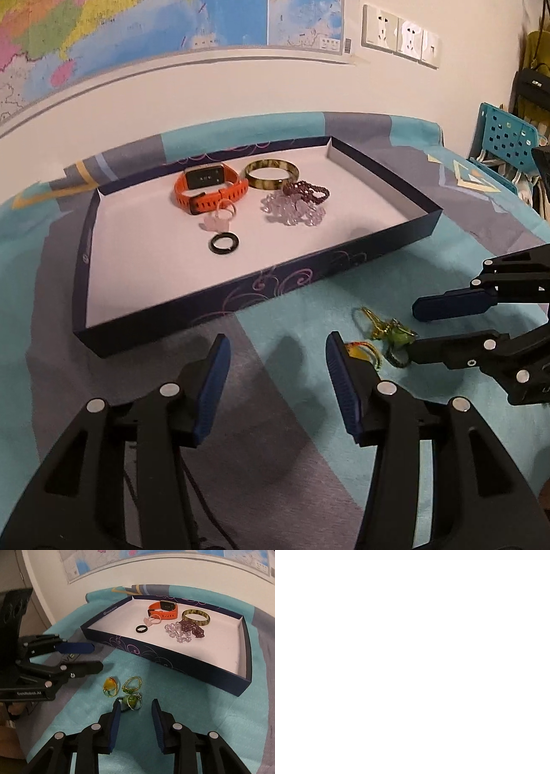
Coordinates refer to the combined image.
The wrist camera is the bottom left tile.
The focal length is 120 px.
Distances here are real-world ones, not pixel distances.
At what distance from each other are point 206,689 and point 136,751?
0.329 feet

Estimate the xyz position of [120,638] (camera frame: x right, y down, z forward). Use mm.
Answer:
(-25, -34, 177)

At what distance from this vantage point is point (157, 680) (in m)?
0.147

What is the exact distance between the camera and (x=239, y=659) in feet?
0.462

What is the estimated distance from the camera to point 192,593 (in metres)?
0.282

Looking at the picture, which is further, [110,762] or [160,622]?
[160,622]

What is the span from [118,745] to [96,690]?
77 mm

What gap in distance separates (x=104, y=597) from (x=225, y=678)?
0.531m

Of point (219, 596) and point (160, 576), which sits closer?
point (219, 596)

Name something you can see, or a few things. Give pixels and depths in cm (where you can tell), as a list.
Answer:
- dark red bead bracelet (194,628)
- clear bead bracelet (176,632)
- cabinet (0,585)
- black ring (141,628)
- green charm (131,701): 12.7 cm
- orange watch (163,610)

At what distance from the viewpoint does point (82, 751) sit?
4.8cm

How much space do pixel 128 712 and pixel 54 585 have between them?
1.078m

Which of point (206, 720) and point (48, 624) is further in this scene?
point (48, 624)

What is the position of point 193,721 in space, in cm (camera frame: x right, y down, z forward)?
(5.6, 5.8, 10.3)

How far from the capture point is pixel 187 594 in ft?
0.958

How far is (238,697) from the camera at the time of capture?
10.5cm

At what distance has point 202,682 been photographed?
132 millimetres

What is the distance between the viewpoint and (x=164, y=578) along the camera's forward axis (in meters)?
0.314
